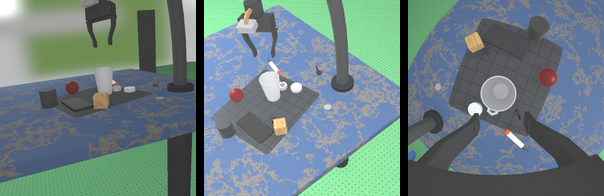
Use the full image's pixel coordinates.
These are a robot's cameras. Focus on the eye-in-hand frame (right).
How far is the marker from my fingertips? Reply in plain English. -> It's 209 millimetres.
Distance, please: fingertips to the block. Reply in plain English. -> It measures 234 millimetres.
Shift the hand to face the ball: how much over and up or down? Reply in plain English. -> It needs 120 millimetres to the right and 51 millimetres up.
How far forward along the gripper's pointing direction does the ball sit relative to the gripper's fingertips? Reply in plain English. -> Something like 129 millimetres.
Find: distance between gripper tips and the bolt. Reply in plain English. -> The fingertips are 177 millimetres from the bolt.
